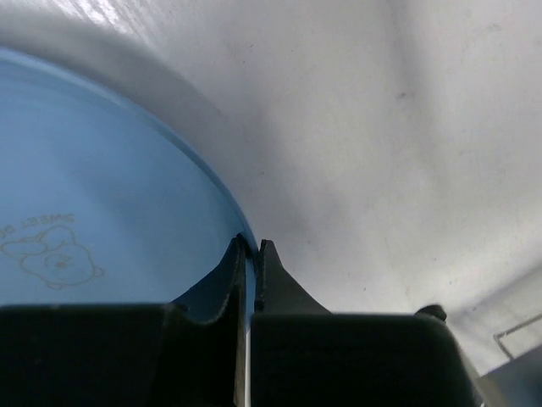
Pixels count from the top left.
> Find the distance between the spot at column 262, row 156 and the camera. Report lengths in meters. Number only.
0.150
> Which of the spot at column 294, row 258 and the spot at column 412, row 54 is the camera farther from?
spot at column 294, row 258
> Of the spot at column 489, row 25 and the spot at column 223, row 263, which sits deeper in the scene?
spot at column 489, row 25
